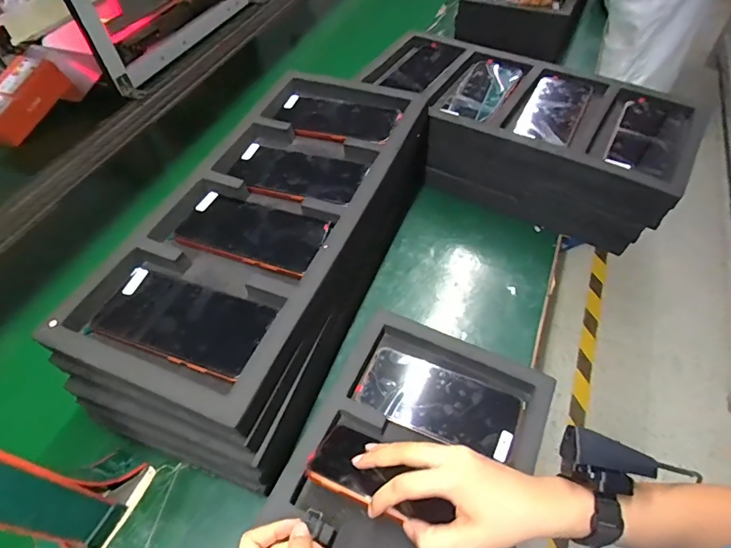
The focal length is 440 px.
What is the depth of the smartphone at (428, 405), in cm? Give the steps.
Edge pixels: (363, 375), (514, 432)
Actual size parallel to the image plane ≈ 17.7 cm
Size in pixels = √((514 - 363)² + (432 - 375)²) = 161 px
Depth = focal length × actual size / size in pixels = 440 × 17.7 / 161 = 48.4 cm
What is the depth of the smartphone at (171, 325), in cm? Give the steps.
Edge pixels: (111, 298), (257, 346)
Actual size parallel to the image plane ≈ 14.5 cm
Size in pixels = √((257 - 111)² + (346 - 298)²) = 154 px
Depth = focal length × actual size / size in pixels = 440 × 14.5 / 154 = 41.4 cm
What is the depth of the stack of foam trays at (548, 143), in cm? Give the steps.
Edge pixels: (433, 106), (685, 189)
Actual size parallel to the image plane ≈ 40.4 cm
Size in pixels = √((685 - 433)² + (189 - 106)²) = 265 px
Depth = focal length × actual size / size in pixels = 440 × 40.4 / 265 = 67.1 cm
